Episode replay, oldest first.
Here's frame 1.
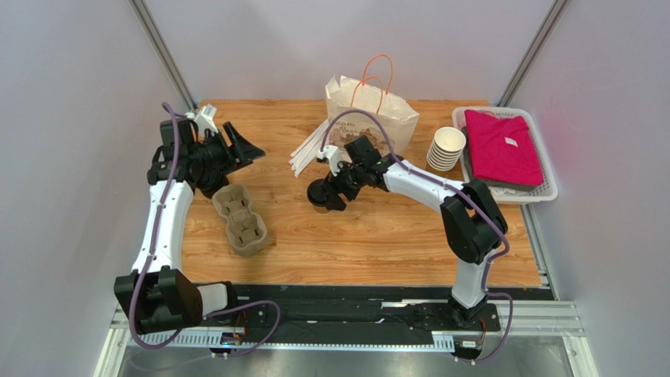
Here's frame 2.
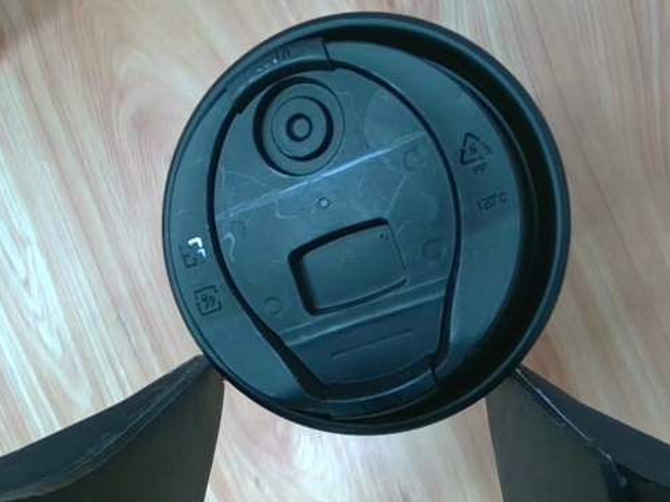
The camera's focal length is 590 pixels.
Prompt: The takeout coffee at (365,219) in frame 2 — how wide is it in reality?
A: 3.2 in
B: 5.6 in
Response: A

